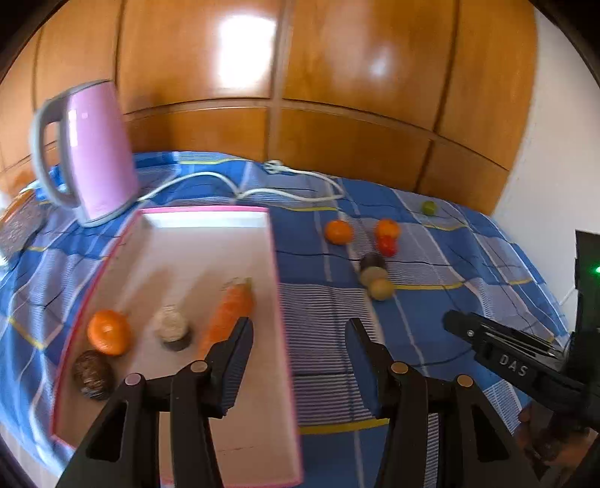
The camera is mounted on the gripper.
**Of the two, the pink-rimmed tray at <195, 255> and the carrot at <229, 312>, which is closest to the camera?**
Between the pink-rimmed tray at <195, 255> and the carrot at <229, 312>, the one more in the foreground is the carrot.

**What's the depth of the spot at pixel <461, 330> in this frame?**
The spot at pixel <461, 330> appears at a camera distance of 14.6 cm.

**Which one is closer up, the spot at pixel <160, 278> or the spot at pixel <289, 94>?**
Looking at the spot at pixel <160, 278> and the spot at pixel <289, 94>, the camera sits closer to the spot at pixel <160, 278>.

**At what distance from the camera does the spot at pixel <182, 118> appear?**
As far as I can tell, the spot at pixel <182, 118> is 38.3 cm from the camera.

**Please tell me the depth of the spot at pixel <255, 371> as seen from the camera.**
The camera is separated from the spot at pixel <255, 371> by 16.7 cm.

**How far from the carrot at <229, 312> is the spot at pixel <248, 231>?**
The segment joining the spot at pixel <248, 231> and the carrot at <229, 312> has a length of 14.5 cm.

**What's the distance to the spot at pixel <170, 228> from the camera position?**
The depth at the spot at pixel <170, 228> is 28.4 cm.

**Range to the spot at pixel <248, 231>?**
The z-distance from the camera to the spot at pixel <248, 231> is 29.7 cm.

